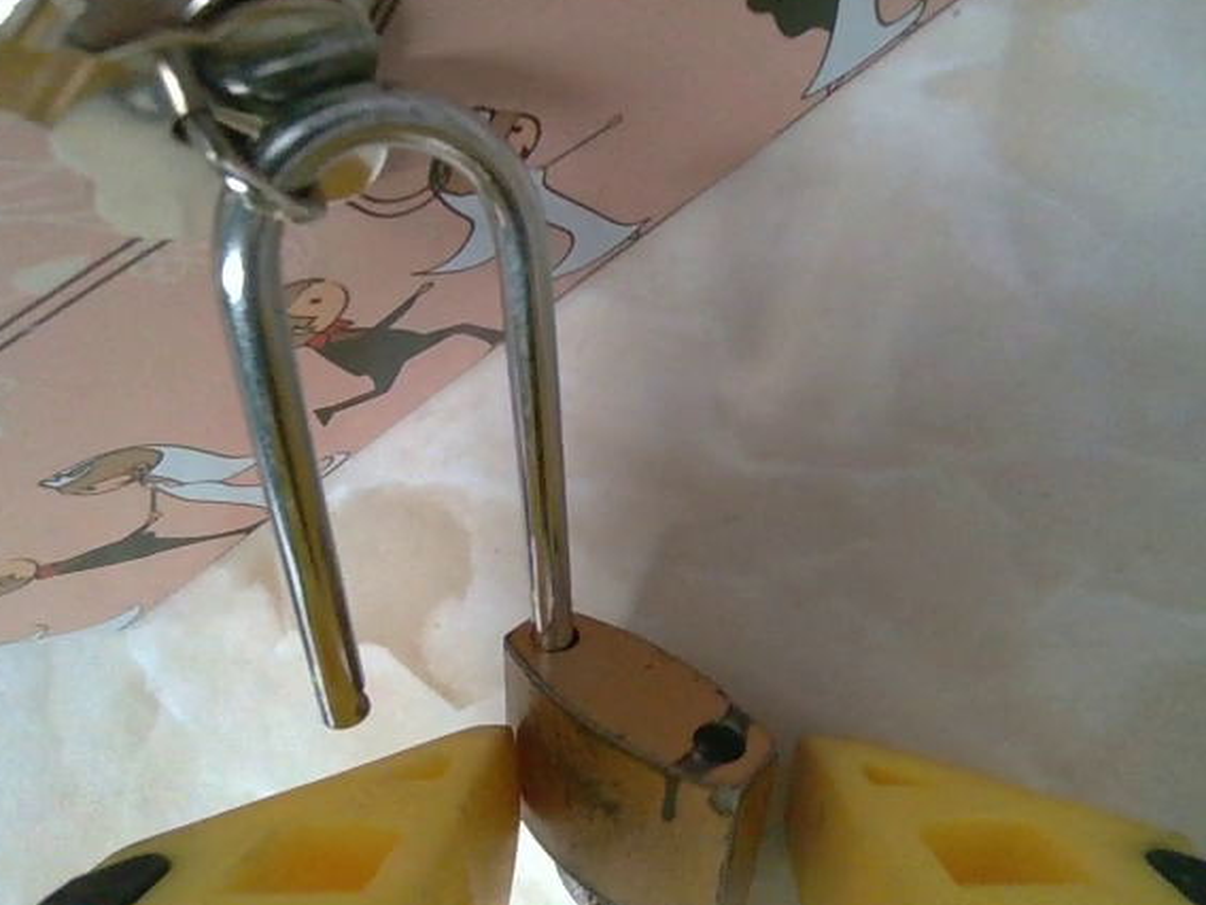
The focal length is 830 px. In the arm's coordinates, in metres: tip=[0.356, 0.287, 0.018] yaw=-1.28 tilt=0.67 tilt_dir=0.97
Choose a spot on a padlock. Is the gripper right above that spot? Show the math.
Padlock: at (625, 750)
Going straight down, the gripper lands at: (677, 759)
Gap right in the image: about 0.004 m
Gap up in the image: about 0.007 m
Image right, in the arm's axes = (cos(yaw), sin(yaw)) = (cos(-1.28), sin(-1.28)) = (0.287, -0.958)
Image up, in the arm's axes = (-sin(yaw), cos(yaw)) = (0.958, 0.287)
Move = gap right * image right + gap up * image up = 0.004 * (0.287, -0.958) + 0.007 * (0.958, 0.287) = (0.008, -0.002) m
Target = tip + move = (0.356, 0.287) + (0.008, -0.002) = (0.364, 0.285) m
Distance to move = sqrt(0.008^2 + (-0.002)^2) = 0.008 m
Lined up (within 0.02 m)? 0.008 < 0.02, so yes
